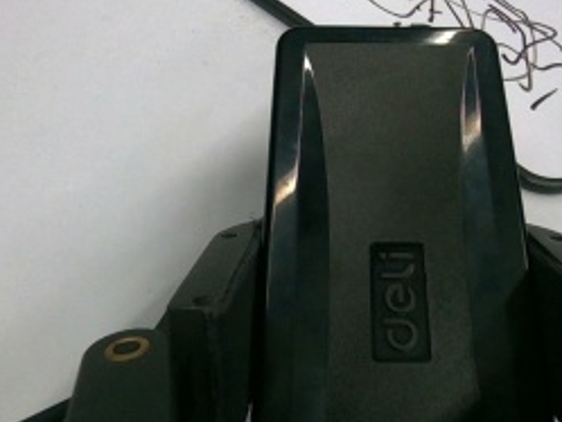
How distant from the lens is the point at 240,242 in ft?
0.291

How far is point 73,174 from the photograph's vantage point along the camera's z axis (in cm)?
15.9

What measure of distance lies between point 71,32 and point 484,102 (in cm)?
15.3

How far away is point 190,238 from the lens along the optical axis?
14.7 centimetres

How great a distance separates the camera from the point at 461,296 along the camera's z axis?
0.076 m

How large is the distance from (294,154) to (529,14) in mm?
150

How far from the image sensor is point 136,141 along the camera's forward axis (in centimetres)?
16.3

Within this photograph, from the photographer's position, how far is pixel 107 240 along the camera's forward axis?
148 mm

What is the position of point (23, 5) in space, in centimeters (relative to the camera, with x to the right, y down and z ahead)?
(-9.1, -7.3, 19.1)

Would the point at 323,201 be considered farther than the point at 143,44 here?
No

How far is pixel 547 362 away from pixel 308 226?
4.4cm

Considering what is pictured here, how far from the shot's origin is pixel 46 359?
0.134 m

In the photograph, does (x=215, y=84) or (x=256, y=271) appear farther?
(x=215, y=84)

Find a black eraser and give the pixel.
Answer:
(391,262)

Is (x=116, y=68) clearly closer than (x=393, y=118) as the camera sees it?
No

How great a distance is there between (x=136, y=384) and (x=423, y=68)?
72 mm

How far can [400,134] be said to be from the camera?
87 mm

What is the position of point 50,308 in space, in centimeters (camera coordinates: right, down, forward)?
(-6.1, 2.6, 14.0)
